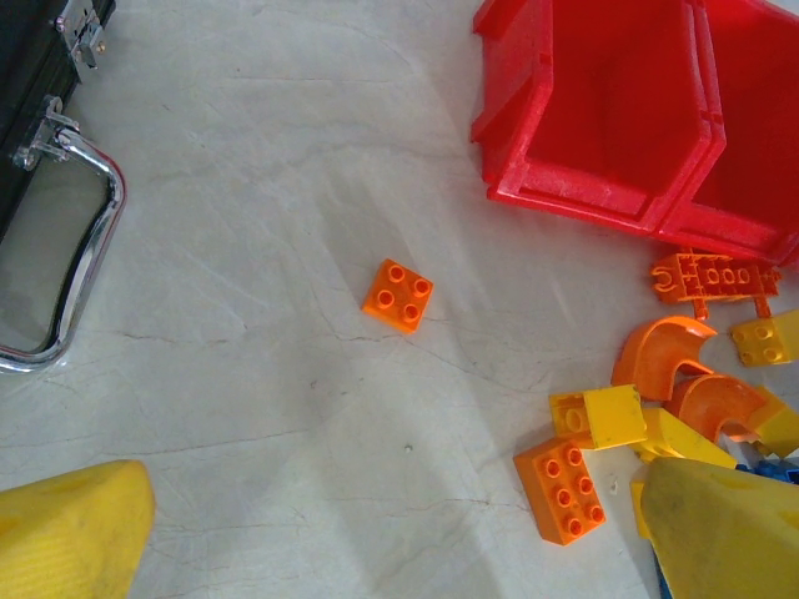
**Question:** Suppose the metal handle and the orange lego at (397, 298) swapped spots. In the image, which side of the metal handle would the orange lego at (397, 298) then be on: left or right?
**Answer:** Left

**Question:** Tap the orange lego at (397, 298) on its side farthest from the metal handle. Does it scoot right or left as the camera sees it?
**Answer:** Left

